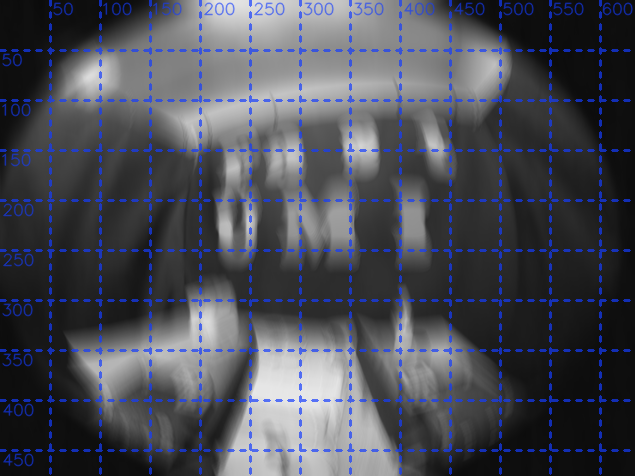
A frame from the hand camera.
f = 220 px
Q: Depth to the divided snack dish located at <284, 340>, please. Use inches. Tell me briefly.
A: It's about 26.7 inches away.
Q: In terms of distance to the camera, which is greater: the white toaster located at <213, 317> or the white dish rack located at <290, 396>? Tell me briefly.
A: The white toaster is the farther one.
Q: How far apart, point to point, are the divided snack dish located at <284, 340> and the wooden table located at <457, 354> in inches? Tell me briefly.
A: Best guess: 23.5 inches.
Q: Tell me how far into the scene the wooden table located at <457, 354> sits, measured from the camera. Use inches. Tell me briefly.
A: It's roughly 18.6 inches from the lens.
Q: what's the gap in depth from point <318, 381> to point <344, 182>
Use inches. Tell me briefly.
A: I'd say 21.1 inches.
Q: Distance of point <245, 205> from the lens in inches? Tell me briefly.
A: Estimated at 41.3 inches.
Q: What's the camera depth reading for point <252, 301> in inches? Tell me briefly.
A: I'd say 37.3 inches.
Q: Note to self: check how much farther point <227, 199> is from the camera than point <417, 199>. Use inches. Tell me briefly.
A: Roughly 9.8 inches farther from the camera.
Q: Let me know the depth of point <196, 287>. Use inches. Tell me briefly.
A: 41.1 inches or so.
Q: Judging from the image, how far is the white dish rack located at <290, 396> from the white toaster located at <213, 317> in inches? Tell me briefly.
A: That's roughly 16.8 inches.
